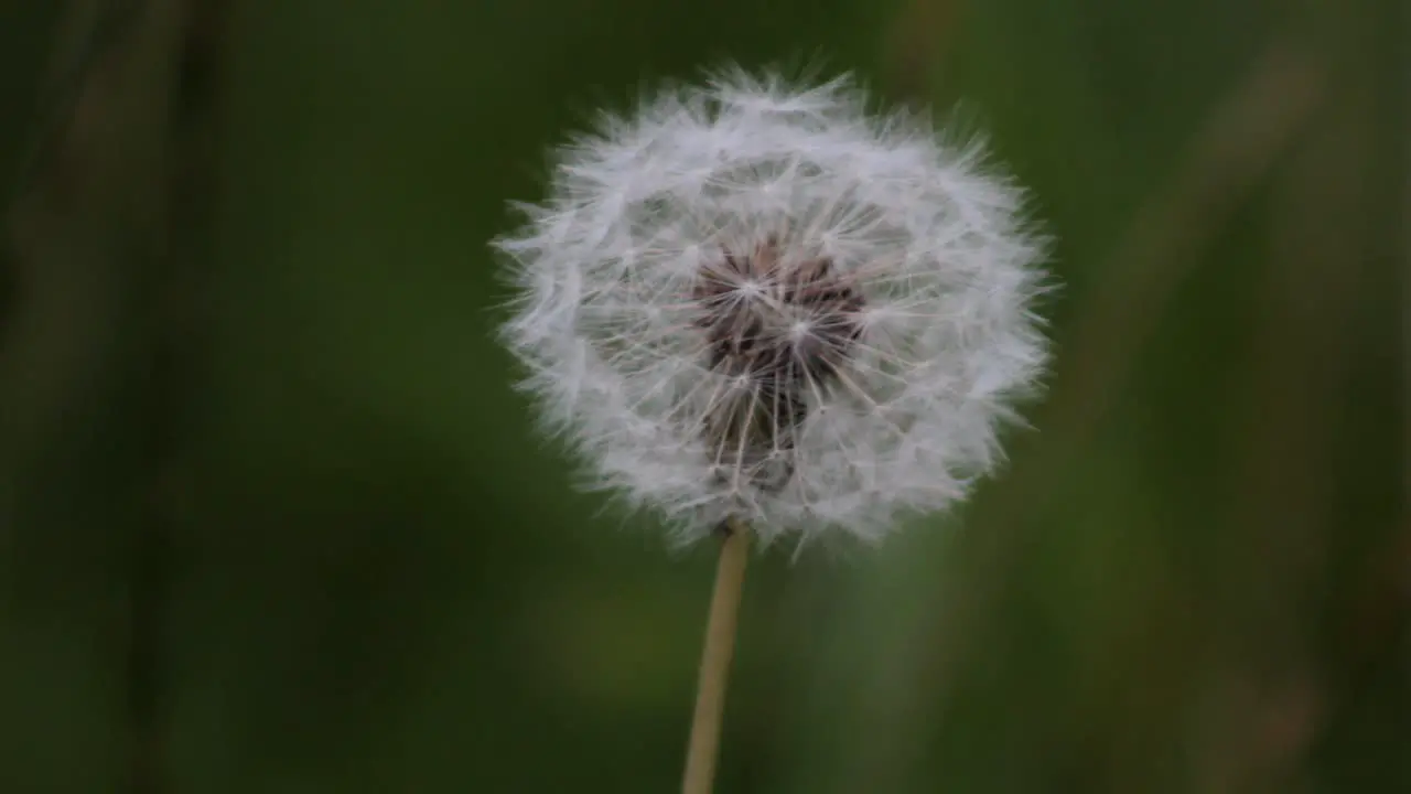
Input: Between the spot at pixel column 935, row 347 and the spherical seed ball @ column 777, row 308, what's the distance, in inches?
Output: roughly 0.6 in
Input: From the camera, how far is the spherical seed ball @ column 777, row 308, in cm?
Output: The camera is 11.2 cm from the spherical seed ball @ column 777, row 308.
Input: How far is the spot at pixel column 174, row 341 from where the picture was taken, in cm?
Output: Roughly 16.3 cm.
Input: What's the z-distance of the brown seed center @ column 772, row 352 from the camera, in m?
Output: Close to 0.112 m.
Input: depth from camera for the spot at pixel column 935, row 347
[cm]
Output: I'd say 12.1 cm.
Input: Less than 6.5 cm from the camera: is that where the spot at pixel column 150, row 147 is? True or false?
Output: false
